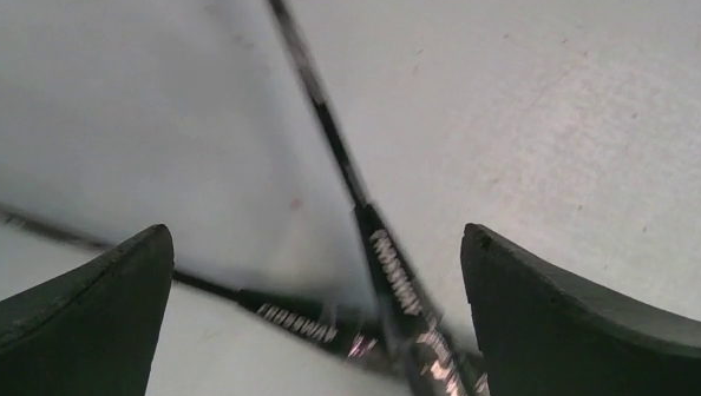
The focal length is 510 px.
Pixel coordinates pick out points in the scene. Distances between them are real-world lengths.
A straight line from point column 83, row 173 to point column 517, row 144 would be 18.3 cm long.
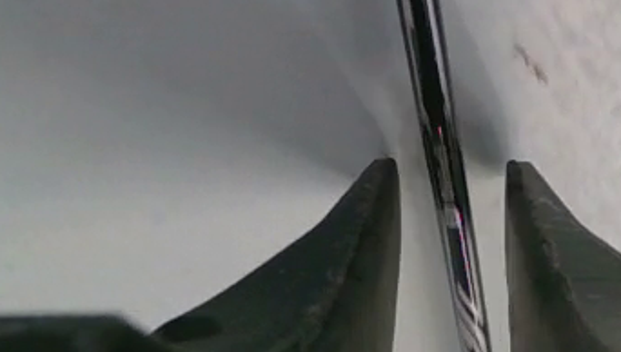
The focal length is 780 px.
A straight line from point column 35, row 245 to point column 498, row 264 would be 9.3 cm long.
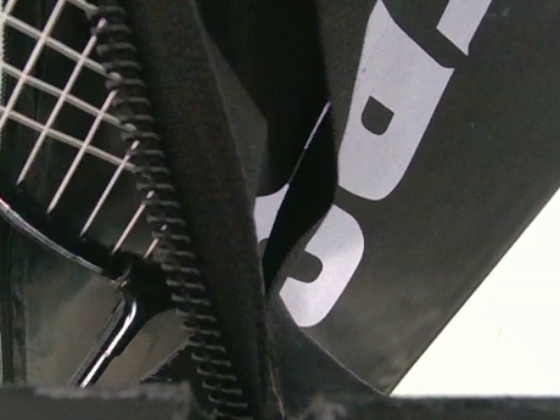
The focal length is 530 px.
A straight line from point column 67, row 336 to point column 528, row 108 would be 21.0 cm long.
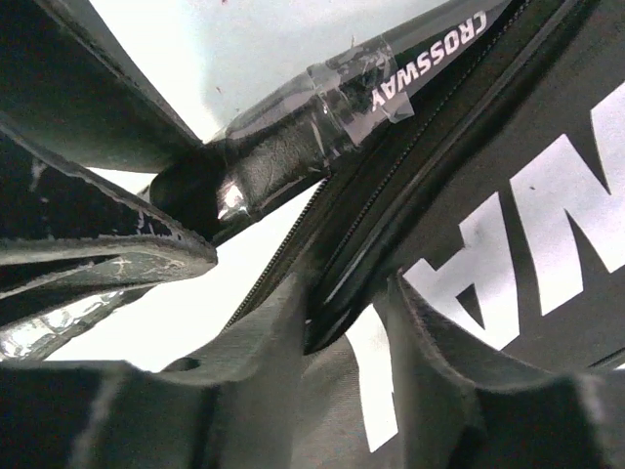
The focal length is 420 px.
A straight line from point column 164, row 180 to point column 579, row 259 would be 13.4 cm long.
